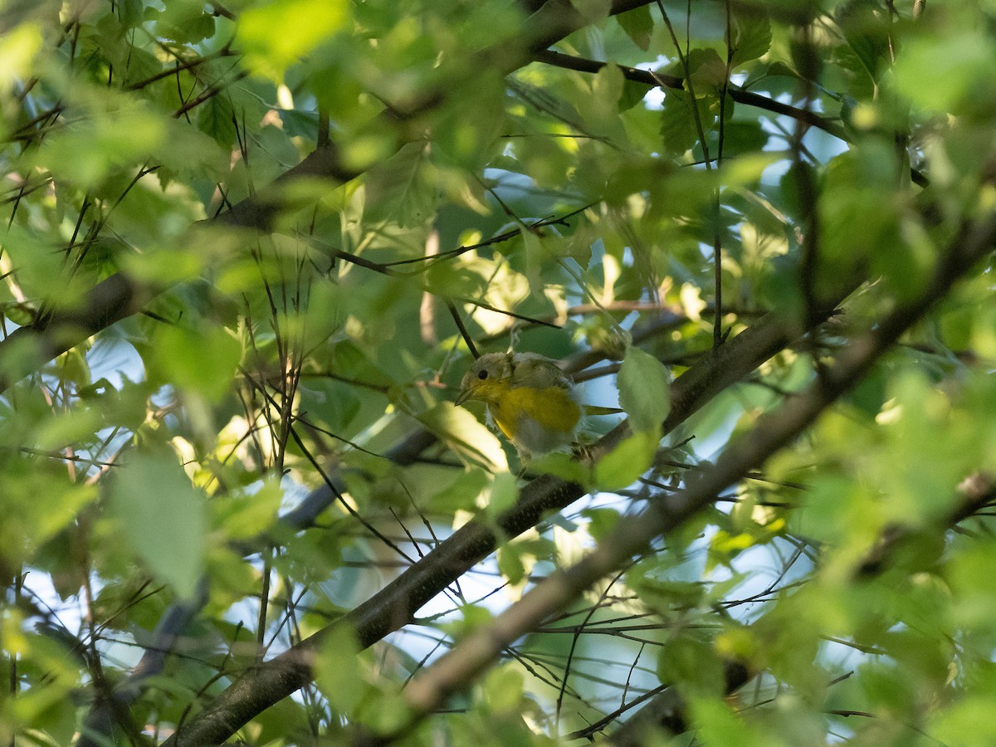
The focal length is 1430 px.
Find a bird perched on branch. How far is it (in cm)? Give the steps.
Pixel: (528, 400)
Opposite edges: (470, 367), (578, 430)
Size in pixels = sqrt((578 - 470)^2 + (430 - 367)^2) = 125 px
Actual size: about 7.0 cm
Distance = focal length * actual size / size in pixels = 1430 * 7.0 / 125 = 80.1 cm
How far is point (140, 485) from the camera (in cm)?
36.2
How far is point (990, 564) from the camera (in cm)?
35.6
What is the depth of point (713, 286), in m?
0.597
